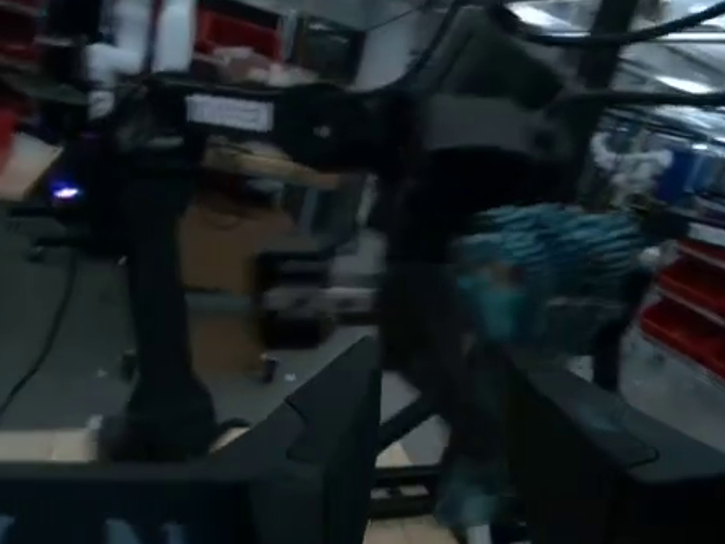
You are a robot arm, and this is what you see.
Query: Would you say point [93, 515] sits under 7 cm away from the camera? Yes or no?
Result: Yes.
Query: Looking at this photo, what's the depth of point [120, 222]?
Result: Point [120, 222] sits about 49.0 cm away.
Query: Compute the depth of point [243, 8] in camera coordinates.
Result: Looks like 451.4 cm.
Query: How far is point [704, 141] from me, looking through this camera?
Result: Close to 451.5 cm.
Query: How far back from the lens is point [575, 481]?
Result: Maybe 7.0 cm.
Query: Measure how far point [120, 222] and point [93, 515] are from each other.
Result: Somewhere around 50.1 cm.
